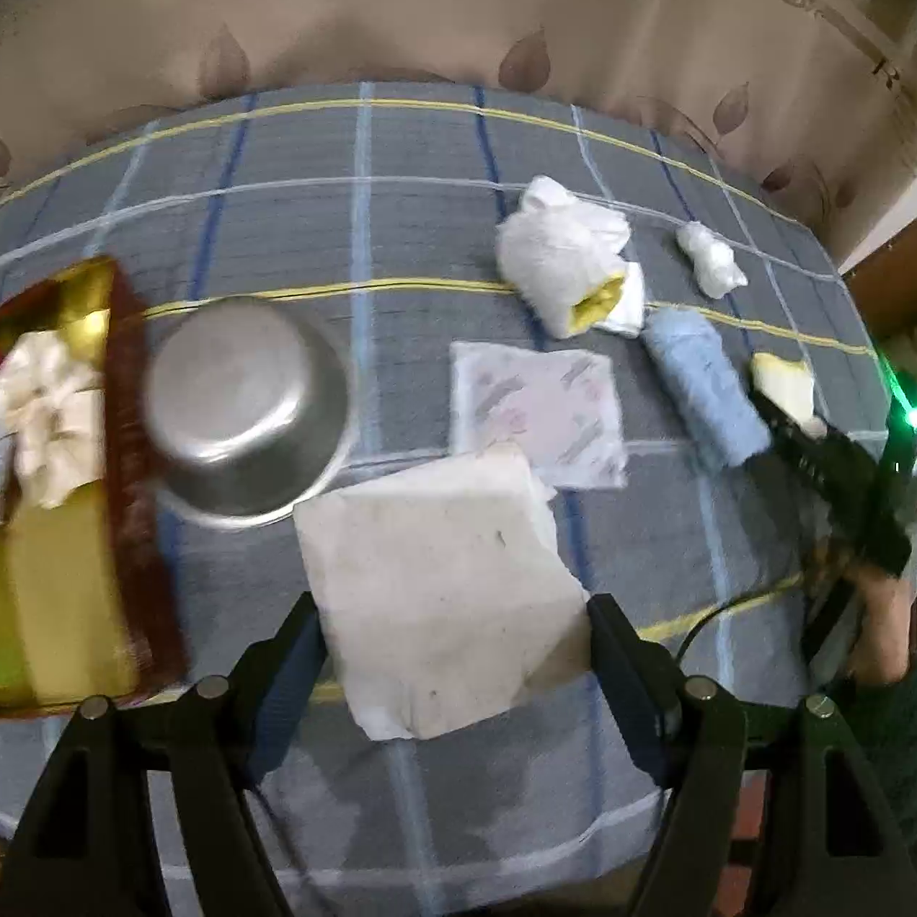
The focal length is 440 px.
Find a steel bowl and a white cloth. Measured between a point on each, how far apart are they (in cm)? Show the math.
Steel bowl: at (249, 414), depth ≈ 17.4 cm
White cloth: at (449, 603), depth ≈ 10.7 cm
Difference across the image ≈ 10.4 cm
Depth difference = 17.4 - 10.7 = 6.7 cm
Distance = √(difference across the image² + depth difference²) = √(10.4² + 6.7²) = 12.4 cm
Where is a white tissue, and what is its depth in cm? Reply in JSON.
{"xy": [717, 274], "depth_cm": 28.2}
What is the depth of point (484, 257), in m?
0.266
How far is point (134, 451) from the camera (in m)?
0.177
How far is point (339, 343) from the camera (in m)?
0.232
